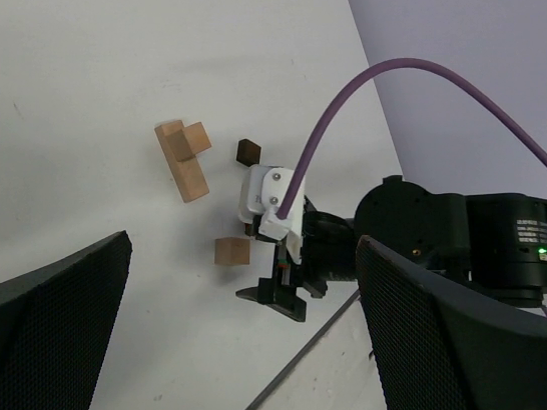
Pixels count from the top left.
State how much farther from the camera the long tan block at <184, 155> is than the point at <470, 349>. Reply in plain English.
Around 343 millimetres deeper.
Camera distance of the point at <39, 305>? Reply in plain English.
86 millimetres.
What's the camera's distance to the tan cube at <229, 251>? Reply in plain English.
About 446 millimetres from the camera.
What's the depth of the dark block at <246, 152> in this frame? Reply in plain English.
The dark block at <246, 152> sits about 511 millimetres away.
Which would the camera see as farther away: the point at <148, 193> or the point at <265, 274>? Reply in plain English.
The point at <265, 274> is the more distant one.
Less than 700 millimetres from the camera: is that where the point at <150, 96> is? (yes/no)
Yes.
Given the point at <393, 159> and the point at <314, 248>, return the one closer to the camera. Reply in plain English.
That's the point at <314, 248>.
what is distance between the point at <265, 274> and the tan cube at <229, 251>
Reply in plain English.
My estimate is 94 millimetres.
